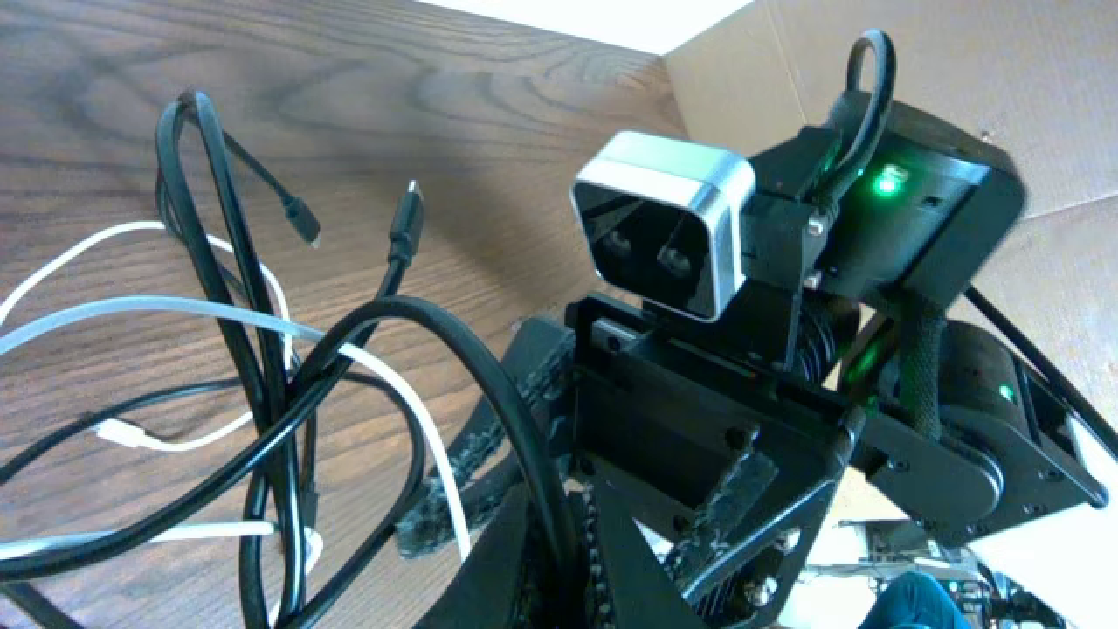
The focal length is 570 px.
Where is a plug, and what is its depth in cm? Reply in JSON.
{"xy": [301, 217], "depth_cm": 37.0}
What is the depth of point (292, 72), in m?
0.392
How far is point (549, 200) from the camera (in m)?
0.588
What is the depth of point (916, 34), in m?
0.705
